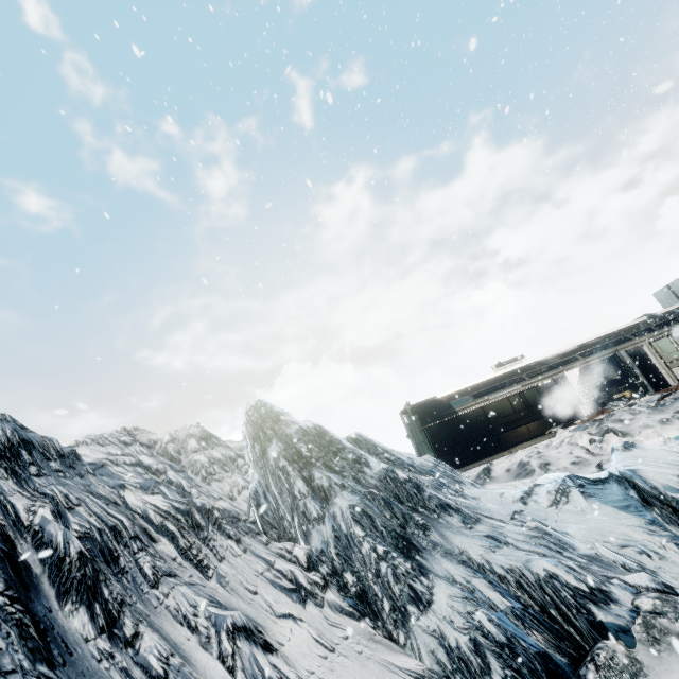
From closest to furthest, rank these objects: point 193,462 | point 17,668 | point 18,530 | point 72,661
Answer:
point 17,668, point 72,661, point 18,530, point 193,462

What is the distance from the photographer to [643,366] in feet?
65.3

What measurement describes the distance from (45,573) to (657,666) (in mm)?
5517

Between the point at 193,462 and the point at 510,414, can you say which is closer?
the point at 193,462

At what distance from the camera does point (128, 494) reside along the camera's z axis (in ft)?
16.3

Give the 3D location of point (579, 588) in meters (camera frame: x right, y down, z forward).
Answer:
(2.77, 2.86, 3.91)

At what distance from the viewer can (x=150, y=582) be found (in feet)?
11.4

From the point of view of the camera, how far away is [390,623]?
4445 millimetres

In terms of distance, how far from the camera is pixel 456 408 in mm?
20609

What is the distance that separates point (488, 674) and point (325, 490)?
11.1 ft

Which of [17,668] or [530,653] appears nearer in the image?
[17,668]

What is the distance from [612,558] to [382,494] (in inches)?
128

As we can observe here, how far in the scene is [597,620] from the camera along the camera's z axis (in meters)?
3.59

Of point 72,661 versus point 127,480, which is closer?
point 72,661

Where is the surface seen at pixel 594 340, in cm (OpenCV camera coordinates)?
(1753, 4, 2333)

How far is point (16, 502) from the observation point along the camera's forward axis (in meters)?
3.27

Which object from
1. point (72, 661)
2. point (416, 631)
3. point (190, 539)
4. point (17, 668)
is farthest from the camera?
point (190, 539)

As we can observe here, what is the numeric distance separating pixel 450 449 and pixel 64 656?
19246 mm

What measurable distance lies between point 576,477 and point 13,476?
8.68 metres

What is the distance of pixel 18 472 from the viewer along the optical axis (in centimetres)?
366

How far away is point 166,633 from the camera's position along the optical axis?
309 cm

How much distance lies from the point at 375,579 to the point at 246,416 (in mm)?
5214

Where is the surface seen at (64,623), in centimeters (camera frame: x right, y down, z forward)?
(-210, 216, 259)
